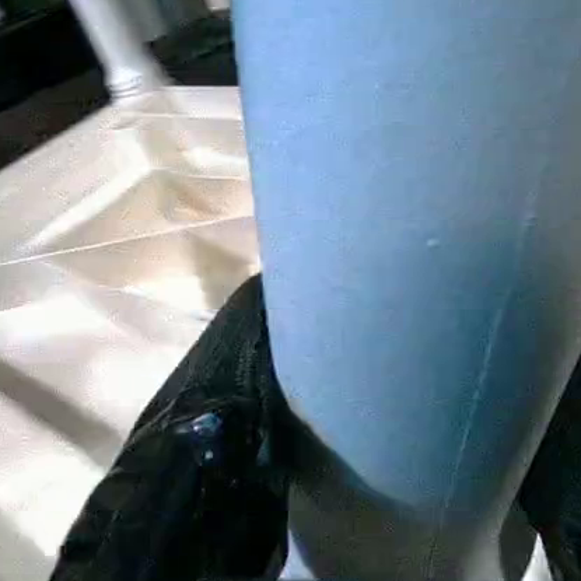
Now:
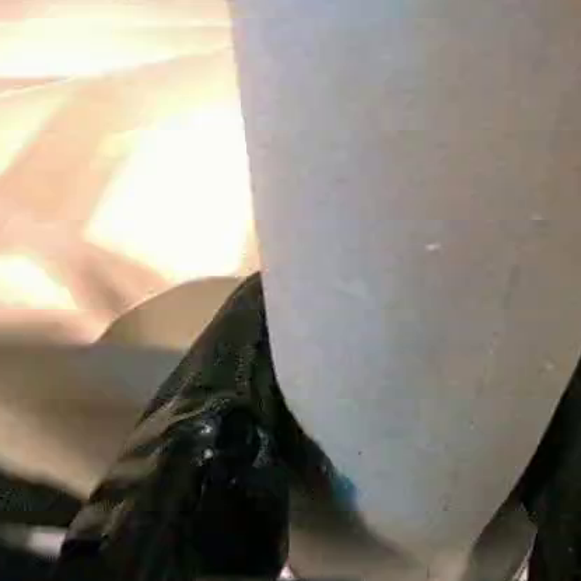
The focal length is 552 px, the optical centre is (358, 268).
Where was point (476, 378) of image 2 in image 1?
moved
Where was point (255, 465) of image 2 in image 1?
on the gripper
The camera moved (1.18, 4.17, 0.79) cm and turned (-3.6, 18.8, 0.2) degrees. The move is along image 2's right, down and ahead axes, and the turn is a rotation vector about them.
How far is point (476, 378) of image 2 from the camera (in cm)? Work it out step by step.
Same point in image 1: it moved, so can't triangulate
Estimated depth: about 6.1 cm
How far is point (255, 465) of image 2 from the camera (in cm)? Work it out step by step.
Same point in image 1: it moves with the camera, so can't triangulate
Estimated depth: about 7.3 cm
